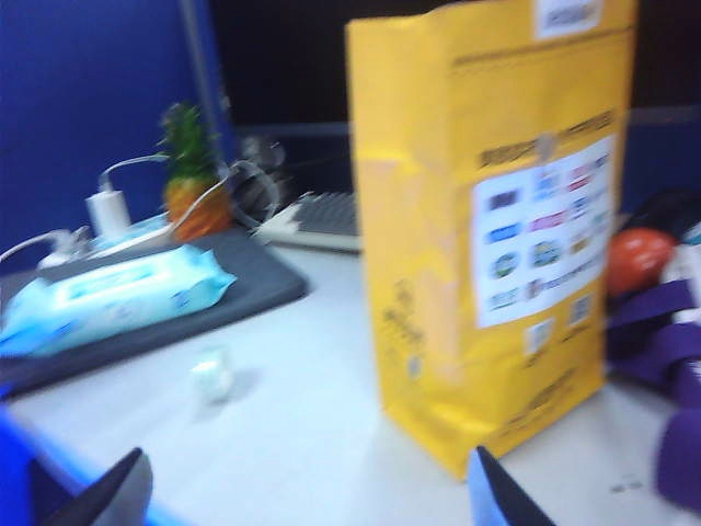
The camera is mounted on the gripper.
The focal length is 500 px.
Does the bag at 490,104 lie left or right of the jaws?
Right
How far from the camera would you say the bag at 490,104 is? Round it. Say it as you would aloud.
Twenty-four centimetres
